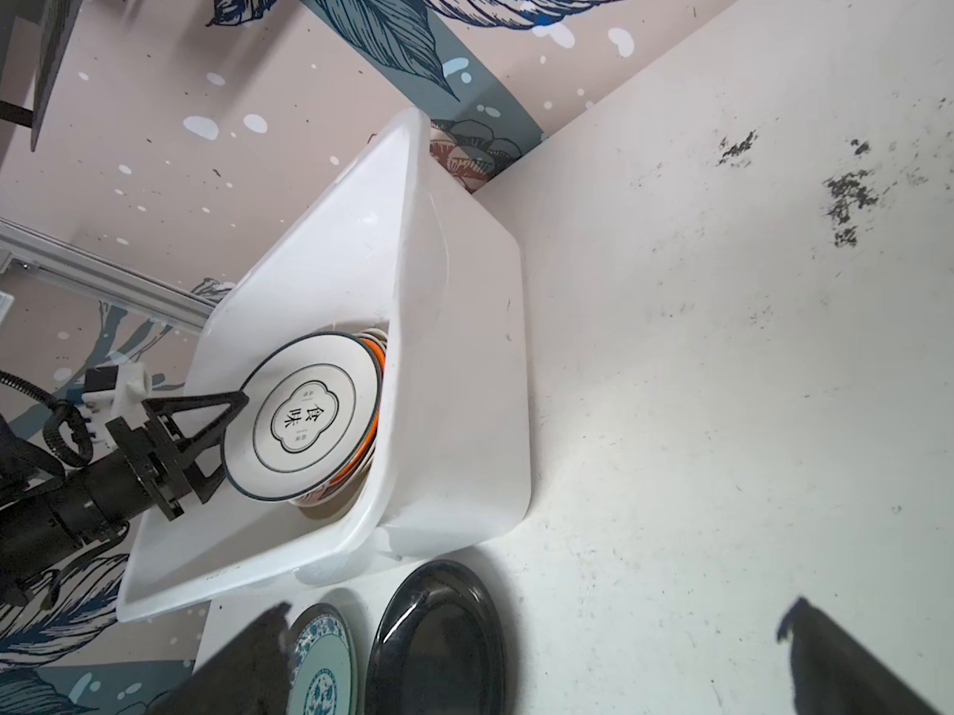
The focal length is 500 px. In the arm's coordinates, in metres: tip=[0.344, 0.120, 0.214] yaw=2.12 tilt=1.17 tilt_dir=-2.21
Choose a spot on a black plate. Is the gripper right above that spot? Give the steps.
Black plate: pixel (433, 705)
Where the gripper would land: (833, 653)
Offset right in the picture ~ -0.271 m
Offset up in the picture ~ -0.022 m
Picture right, in the arm's axes = (cos(yaw), sin(yaw)) = (cos(2.12), sin(2.12)) = (-0.522, 0.853)
Picture up, in the arm's axes = (-sin(yaw), cos(yaw)) = (-0.853, -0.522)
Move = offset right * picture right + offset up * picture up = -0.271 * (-0.522, 0.853) + (-0.022) * (-0.853, -0.522) = (0.160, -0.220) m
Target = tip + move = (0.344, 0.120) + (0.160, -0.220) = (0.504, -0.100) m
Distance to move = sqrt(0.160**2 + (-0.220)**2) = 0.272 m
Lined up (within 0.02 m)? 0.272 >= 0.02, so no
